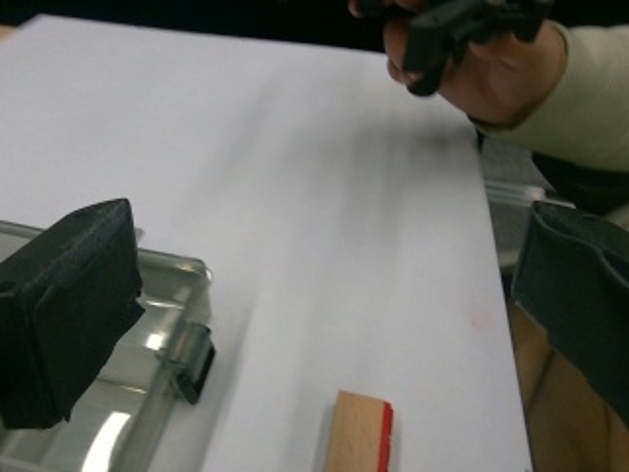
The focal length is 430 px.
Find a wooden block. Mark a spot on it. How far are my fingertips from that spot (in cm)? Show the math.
Where the fingertips would meet: at (335, 243), depth: about 11.2 cm
Wooden block: at (362, 425), depth: about 17.8 cm
Ahead = object depth - fingertip depth = 17.8 - 11.2 = 6.6 cm
Right of the fingertips: about 1.8 cm
Down from the fingertips: about 7.7 cm
Distance = sqrt(ahead^2 + right^2 + down^2) = sqrt(6.6^2 + 1.8^2 + 7.7^2) = 10.3 cm
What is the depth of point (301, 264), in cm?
25.8
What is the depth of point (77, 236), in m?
0.074
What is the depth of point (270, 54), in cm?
47.8
